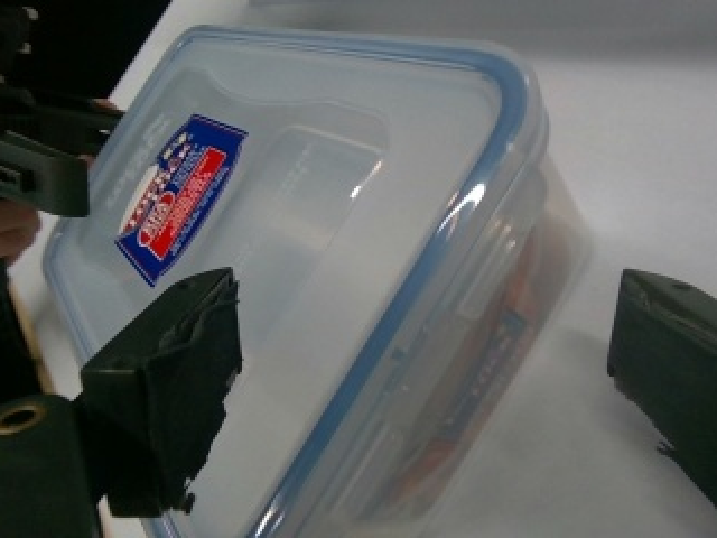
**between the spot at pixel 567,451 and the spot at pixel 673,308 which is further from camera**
I'd go with the spot at pixel 567,451.

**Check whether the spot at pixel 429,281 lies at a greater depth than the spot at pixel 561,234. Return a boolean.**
False

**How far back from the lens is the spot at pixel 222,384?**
0.094 m from the camera.

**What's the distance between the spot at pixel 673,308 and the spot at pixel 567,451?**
It's about 0.062 m.

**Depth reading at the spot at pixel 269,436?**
0.097 m or so.

